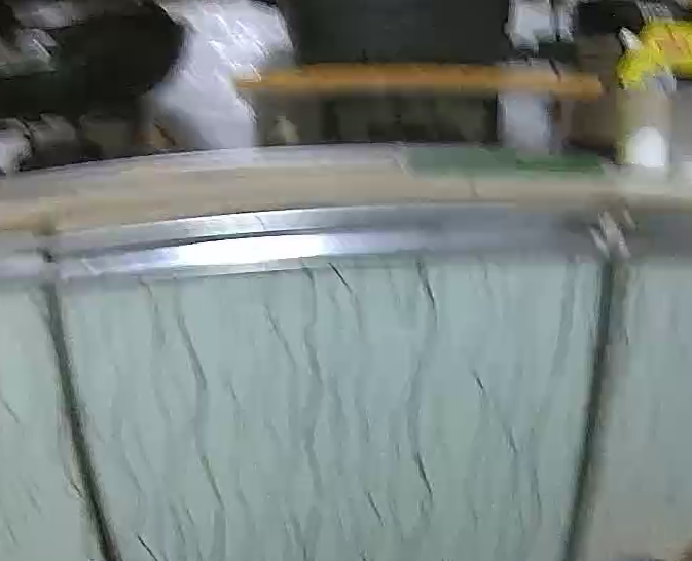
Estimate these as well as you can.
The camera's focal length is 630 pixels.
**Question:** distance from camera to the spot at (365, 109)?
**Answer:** 77.4 centimeters

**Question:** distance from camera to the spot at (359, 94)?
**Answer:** 76.4 centimeters

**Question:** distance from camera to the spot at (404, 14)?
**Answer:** 65.4 centimeters

